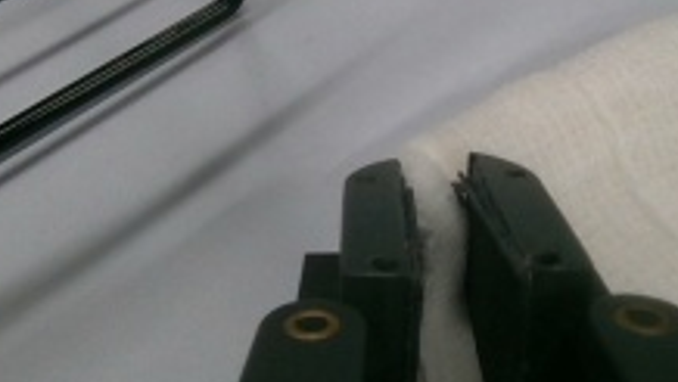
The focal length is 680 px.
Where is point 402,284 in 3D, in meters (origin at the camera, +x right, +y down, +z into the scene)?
(0.007, 0.010, 0.072)

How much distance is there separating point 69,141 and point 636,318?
9.7cm

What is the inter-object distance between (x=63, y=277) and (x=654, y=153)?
3.68 inches

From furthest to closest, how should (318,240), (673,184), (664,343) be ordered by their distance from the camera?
1. (318,240)
2. (673,184)
3. (664,343)

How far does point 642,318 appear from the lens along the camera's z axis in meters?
0.07

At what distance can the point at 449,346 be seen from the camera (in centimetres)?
9.2

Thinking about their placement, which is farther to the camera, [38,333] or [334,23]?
[334,23]

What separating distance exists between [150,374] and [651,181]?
8.0cm

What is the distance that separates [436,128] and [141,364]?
58 millimetres

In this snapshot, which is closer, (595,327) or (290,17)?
(595,327)

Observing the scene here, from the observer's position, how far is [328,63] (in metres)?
0.13

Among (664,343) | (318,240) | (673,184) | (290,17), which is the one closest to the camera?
(664,343)

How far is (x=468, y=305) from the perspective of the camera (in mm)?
93

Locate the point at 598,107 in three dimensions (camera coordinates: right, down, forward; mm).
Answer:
(39, -13, 99)

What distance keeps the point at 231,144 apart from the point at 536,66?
0.209 ft

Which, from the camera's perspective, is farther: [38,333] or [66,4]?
[66,4]

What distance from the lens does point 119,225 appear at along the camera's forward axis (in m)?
0.12

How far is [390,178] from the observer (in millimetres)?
94

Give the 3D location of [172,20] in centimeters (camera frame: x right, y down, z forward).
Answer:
(-3.3, -3.4, 13.5)

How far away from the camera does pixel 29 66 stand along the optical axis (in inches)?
5.01

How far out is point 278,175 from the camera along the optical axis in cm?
12.1

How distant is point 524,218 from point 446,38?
0.223 feet

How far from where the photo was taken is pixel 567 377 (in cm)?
7.2
